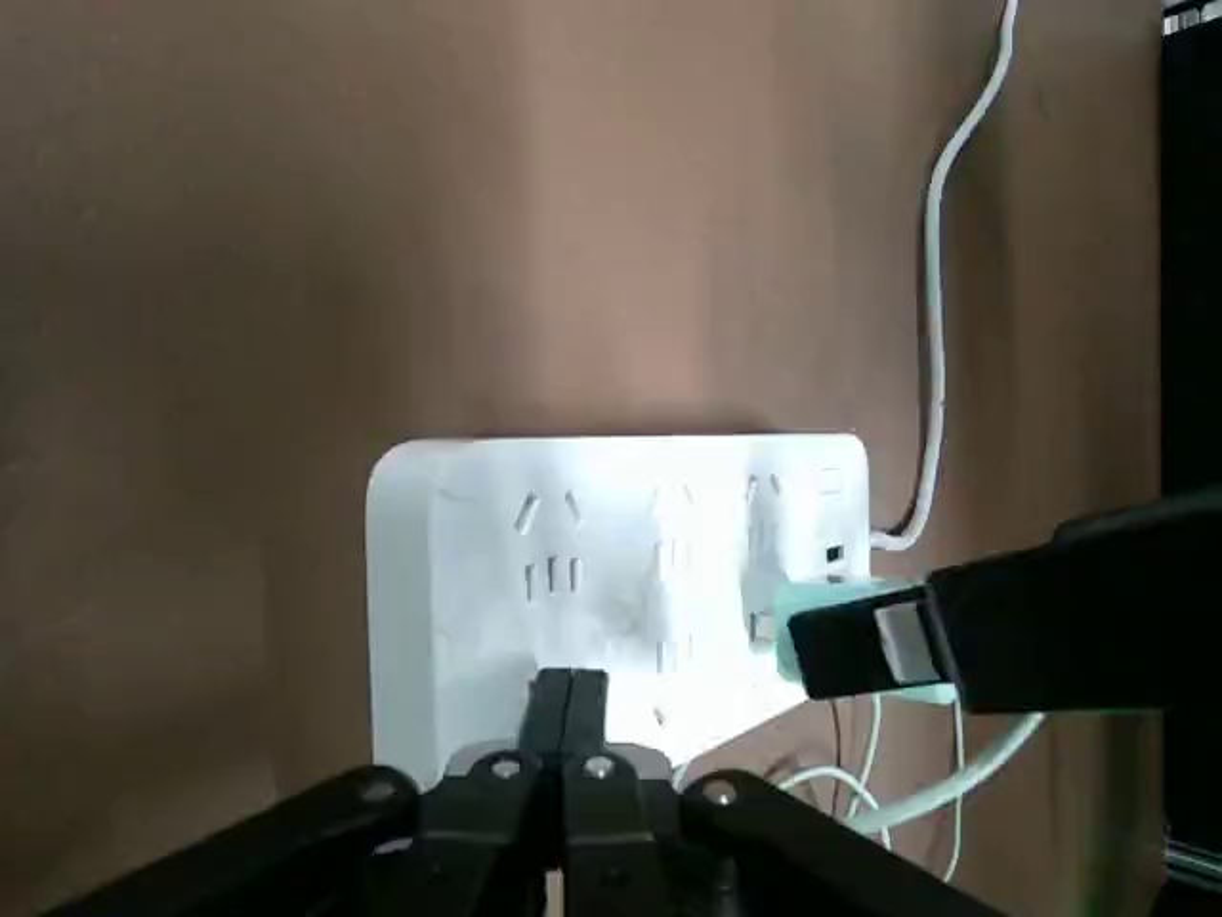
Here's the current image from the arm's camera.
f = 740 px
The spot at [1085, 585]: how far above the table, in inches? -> 4.5 in
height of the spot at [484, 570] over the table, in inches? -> 1.0 in
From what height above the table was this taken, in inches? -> 5.8 in
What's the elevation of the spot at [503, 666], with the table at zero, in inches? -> 1.0 in
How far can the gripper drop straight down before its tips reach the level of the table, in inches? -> 1.4 in
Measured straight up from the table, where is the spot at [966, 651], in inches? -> 3.6 in
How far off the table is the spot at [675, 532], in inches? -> 1.1 in
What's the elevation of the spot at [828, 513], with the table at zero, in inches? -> 1.2 in
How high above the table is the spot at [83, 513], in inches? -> 0.0 in
